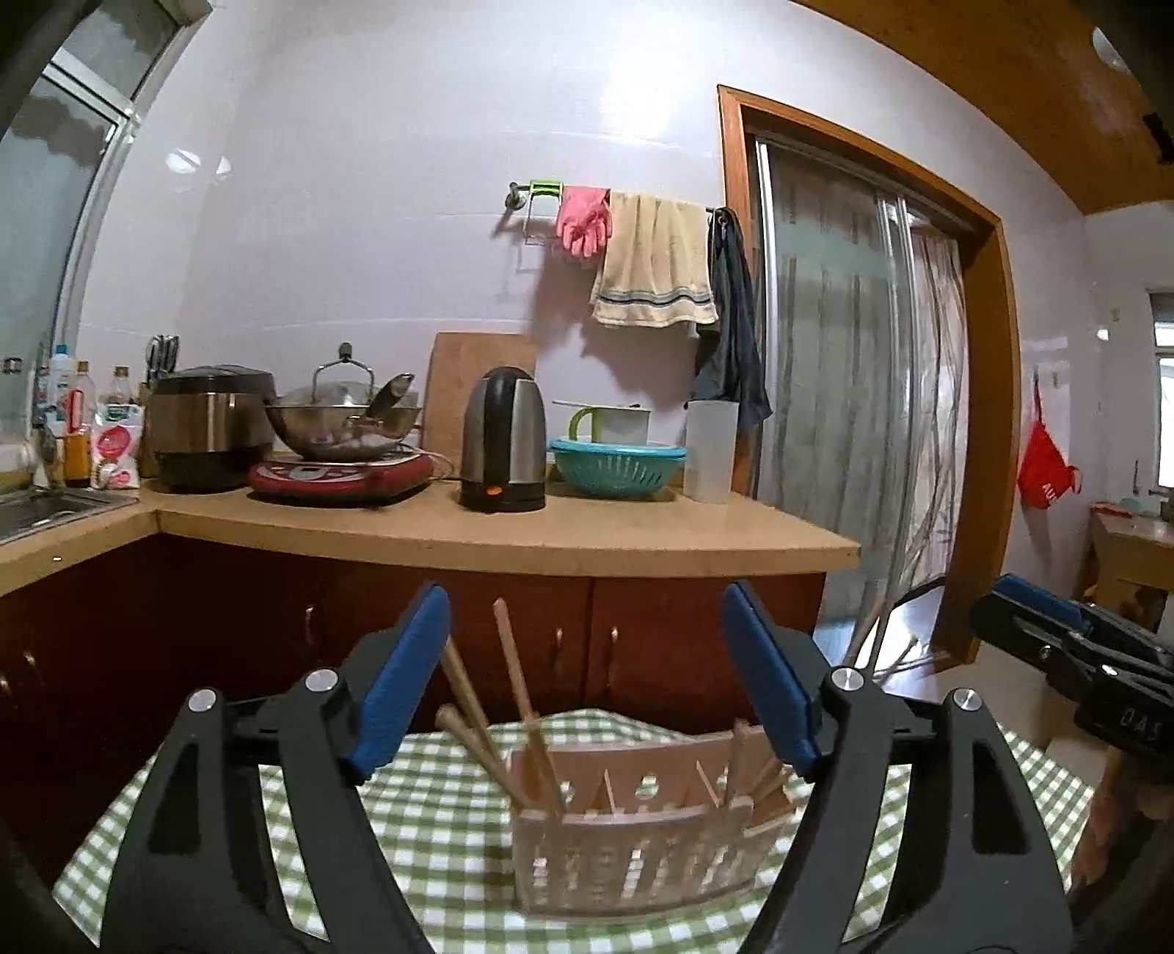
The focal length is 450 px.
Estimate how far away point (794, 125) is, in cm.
106.5
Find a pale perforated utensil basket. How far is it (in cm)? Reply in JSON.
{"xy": [666, 849], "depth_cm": 19.1}
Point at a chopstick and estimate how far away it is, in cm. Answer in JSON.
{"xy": [450, 720], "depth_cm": 14.6}
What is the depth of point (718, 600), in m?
0.594
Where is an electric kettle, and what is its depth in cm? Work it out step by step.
Location: (503, 459)
Opposite edges: (463, 438), (546, 440)
Apparent size = sqrt((546 - 463)^2 + (440 - 438)^2) = 83 px
Physical size ≈ 13.7 cm
Depth = focal length * physical size / apparent size = 450 * 13.7 / 83 = 74.3 cm
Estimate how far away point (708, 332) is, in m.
1.051
